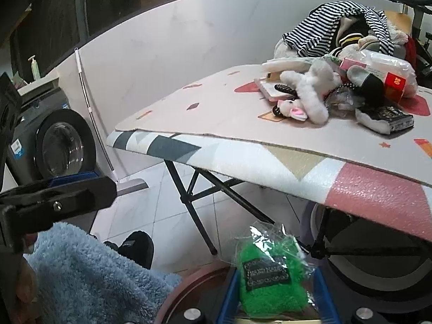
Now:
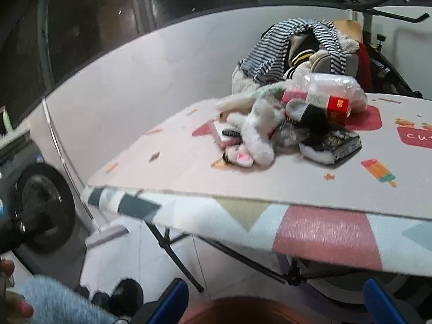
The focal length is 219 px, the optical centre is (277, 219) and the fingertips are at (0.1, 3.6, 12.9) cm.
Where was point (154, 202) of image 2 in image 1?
[192, 144]
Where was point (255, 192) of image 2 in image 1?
[308, 144]
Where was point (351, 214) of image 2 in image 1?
[406, 181]
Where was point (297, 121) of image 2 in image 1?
[358, 87]
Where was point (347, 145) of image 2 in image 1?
[402, 120]
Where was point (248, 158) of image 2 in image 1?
[302, 113]
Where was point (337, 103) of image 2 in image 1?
[395, 81]
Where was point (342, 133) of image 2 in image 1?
[396, 110]
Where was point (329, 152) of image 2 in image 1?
[386, 122]
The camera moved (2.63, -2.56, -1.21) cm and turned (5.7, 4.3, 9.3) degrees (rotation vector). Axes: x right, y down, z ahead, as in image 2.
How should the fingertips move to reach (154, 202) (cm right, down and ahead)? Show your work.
In image 1: (192, 144)
Lens distortion: too large to triangulate
Depth ≈ 24.6 cm
Right of the camera ≈ -15.5 cm
Down from the camera ≈ -2.2 cm
From the fingertips = (right, down, depth) − fingertips = (-15.5, -2.2, 24.6) − (0.1, 3.6, 12.9) = (-15.6, -5.8, 11.7) cm
Is that point where the fingertips would close? no
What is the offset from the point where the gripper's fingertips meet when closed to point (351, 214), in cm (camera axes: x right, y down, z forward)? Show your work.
In image 1: (406, 181)
Lens distortion: too large to triangulate
Depth ≈ 17.1 cm
Right of the camera ≈ 6.0 cm
Down from the camera ≈ -0.4 cm
From the fingertips = (right, down, depth) − fingertips = (6.0, -0.4, 17.1) − (0.1, 3.6, 12.9) = (5.9, -4.0, 4.2) cm
Is that point where the fingertips would close? no
